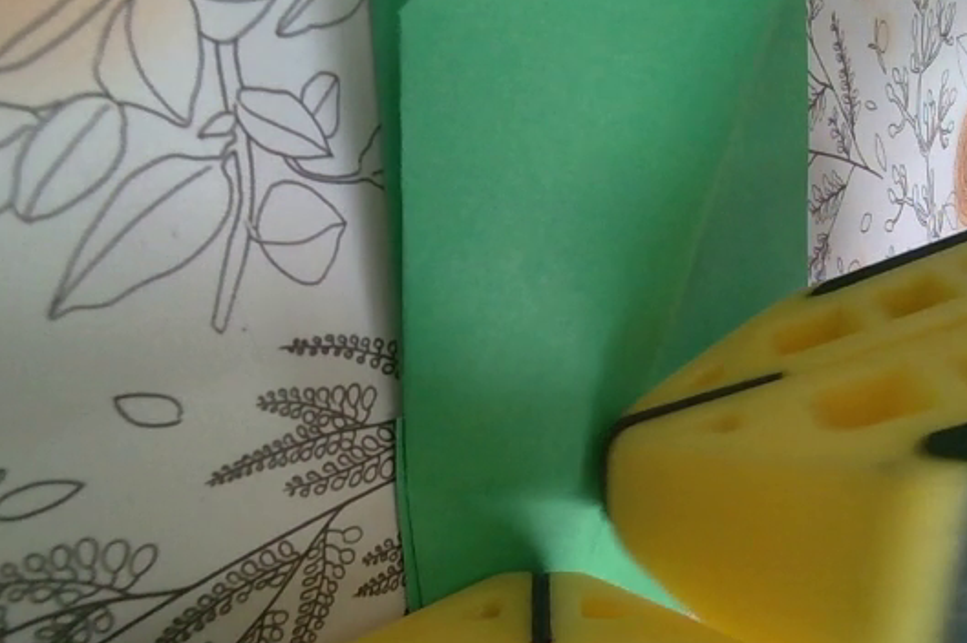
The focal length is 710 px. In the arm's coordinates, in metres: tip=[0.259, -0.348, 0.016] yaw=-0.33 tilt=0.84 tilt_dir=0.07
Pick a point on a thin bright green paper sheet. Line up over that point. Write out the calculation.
Thin bright green paper sheet: at (589, 66)
Spot straight below the gripper: (539, 606)
Offset right in the picture ≈ 0.002 m
Offset up in the picture ≈ 0.067 m
Picture right, in the arm's axes = (cos(yaw), sin(yaw)) = (cos(-0.33), sin(-0.33)) = (0.946, -0.324)
Picture up, in the arm's axes = (-sin(yaw), cos(yaw)) = (0.324, 0.946)
Move = offset right * picture right + offset up * picture up = 0.002 * (0.946, -0.324) + 0.067 * (0.324, 0.946) = (0.024, 0.063) m
Goal = tip + move = (0.259, -0.348) + (0.024, 0.063) = (0.283, -0.285) m
Length of the move = sqrt(0.024^2 + 0.063^2) = 0.067 m
Lined up already (within 0.02 m)? 0.067 >= 0.02, so no
